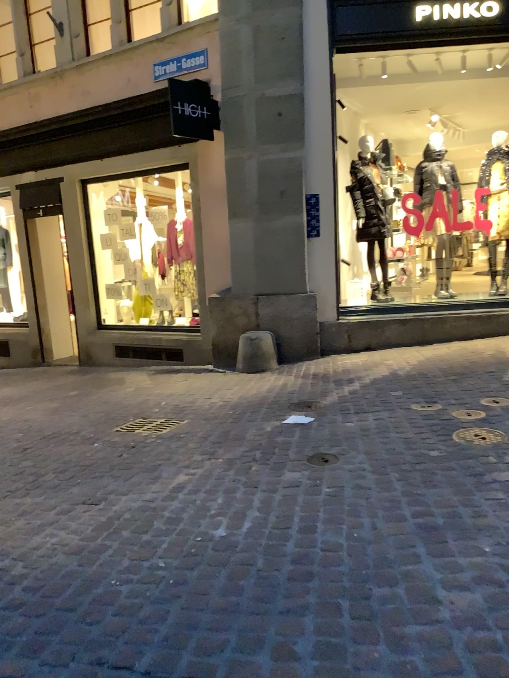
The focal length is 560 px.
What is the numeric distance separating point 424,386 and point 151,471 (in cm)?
229

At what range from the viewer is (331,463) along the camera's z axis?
122 inches

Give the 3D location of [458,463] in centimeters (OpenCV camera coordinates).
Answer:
(106, 68, 289)

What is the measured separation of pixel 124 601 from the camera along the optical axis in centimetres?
196

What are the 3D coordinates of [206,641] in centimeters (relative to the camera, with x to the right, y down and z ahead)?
(-14, 94, 172)

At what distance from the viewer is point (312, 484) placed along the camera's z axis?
9.34 ft

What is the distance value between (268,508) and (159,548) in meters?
0.55

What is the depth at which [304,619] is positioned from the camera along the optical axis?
1773 millimetres

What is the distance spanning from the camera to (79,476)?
3287mm

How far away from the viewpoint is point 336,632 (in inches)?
66.9

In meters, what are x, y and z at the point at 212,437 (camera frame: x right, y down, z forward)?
(-0.28, 0.71, 3.81)

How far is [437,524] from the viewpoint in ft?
7.52

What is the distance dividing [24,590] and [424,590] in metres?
1.44

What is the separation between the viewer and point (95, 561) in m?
2.26

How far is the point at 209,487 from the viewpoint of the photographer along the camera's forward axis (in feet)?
9.67

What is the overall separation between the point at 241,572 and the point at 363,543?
0.50 meters
